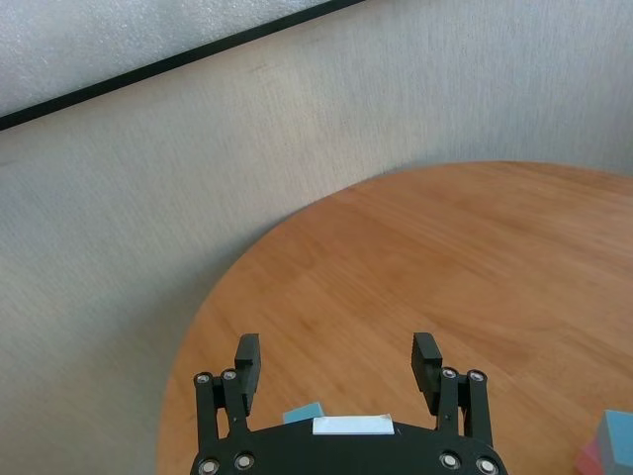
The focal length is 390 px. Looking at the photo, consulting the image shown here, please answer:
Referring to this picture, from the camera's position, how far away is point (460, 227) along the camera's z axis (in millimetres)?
462

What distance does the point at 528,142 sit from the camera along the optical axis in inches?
26.69

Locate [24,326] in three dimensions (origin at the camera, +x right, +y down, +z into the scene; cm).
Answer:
(-39.1, 11.5, 52.2)

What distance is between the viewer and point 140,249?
525 millimetres

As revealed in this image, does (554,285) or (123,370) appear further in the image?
(123,370)

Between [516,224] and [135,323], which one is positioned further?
[135,323]

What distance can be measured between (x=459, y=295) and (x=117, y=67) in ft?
1.351

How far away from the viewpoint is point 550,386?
0.984 ft

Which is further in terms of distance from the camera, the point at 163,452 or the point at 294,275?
the point at 294,275

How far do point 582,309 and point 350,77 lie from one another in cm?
36.9

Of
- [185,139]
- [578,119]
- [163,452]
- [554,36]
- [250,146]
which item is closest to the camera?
[163,452]

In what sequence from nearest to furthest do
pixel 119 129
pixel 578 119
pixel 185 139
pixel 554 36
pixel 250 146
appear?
pixel 119 129, pixel 185 139, pixel 250 146, pixel 554 36, pixel 578 119

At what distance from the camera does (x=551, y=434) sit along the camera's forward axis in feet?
0.903

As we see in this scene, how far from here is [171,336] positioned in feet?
2.043

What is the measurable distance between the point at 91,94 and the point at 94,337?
0.361 m

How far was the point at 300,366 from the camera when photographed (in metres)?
0.371

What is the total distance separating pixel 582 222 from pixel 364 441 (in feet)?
1.390

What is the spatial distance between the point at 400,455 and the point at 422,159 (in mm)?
565

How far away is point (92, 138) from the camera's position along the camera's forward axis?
1.416 ft

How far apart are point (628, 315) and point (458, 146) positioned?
0.370 m

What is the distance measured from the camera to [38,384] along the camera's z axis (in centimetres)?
57.9

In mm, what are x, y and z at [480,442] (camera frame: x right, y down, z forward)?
(46, 56, 106)

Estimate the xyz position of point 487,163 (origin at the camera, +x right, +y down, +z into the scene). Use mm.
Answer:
(247, -110, 545)
